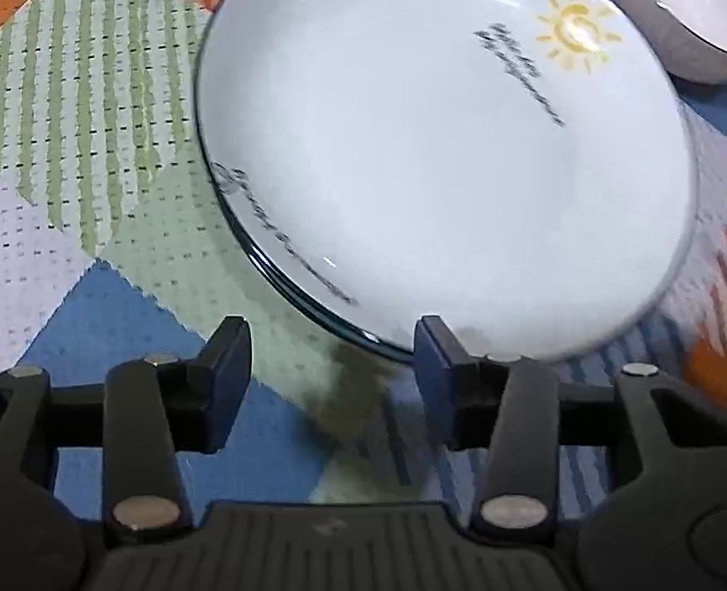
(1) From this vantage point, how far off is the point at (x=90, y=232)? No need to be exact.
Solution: Roughly 23 cm.
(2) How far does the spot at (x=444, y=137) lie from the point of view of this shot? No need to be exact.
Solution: Its depth is about 25 cm.
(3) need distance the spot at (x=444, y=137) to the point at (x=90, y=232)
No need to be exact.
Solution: Around 15 cm, point to point.
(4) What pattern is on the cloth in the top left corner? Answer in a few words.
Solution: Green and white stripes
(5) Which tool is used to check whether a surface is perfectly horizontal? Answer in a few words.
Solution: A spirit level
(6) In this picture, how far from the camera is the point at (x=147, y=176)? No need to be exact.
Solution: The camera is 24 cm from the point at (x=147, y=176).
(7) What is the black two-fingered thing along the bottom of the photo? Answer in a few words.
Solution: A robot gripper
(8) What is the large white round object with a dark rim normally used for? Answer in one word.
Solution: Eating
